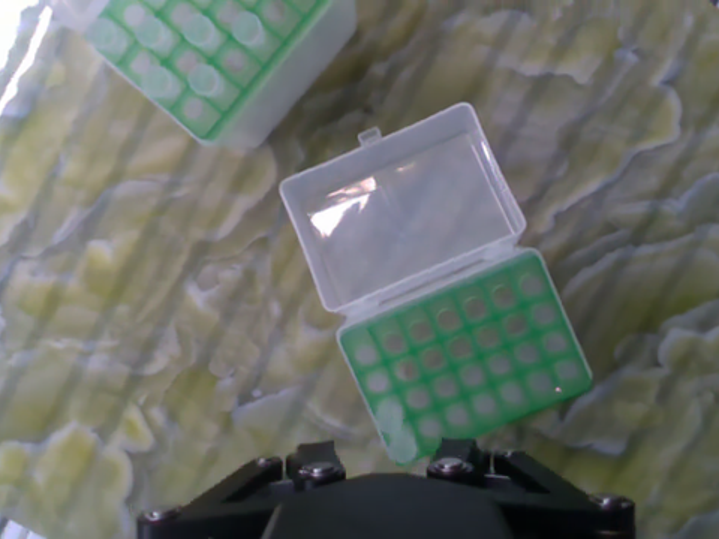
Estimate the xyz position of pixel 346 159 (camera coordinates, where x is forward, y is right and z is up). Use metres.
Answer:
(0.408, -0.008, 0.066)

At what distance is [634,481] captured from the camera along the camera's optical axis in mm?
518

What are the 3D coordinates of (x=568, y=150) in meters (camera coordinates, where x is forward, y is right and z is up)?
(0.489, 0.153, 0.087)

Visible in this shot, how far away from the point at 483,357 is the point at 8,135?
1.251 ft

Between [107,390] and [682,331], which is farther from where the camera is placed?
[107,390]

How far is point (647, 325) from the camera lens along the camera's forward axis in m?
0.50

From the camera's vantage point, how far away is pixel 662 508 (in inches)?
20.41

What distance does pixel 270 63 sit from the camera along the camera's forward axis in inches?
14.39

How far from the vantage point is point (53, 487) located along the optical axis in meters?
0.55

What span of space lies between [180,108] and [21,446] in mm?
329

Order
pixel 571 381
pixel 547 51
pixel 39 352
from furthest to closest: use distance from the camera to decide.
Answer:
pixel 39 352
pixel 547 51
pixel 571 381

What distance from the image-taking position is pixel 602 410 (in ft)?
1.68

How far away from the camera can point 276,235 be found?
51.0 cm

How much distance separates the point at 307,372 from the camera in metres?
0.52

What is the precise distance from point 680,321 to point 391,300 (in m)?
0.25

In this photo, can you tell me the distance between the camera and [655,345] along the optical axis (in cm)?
50.3

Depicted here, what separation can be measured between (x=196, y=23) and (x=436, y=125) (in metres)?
0.15

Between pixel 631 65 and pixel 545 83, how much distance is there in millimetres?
62

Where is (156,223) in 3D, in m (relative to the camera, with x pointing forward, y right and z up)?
(0.514, -0.150, 0.034)

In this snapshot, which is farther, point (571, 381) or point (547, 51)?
point (547, 51)

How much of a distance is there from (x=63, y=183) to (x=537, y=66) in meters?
0.36

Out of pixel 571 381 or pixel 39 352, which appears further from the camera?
pixel 39 352

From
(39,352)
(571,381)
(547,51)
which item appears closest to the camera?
(571,381)
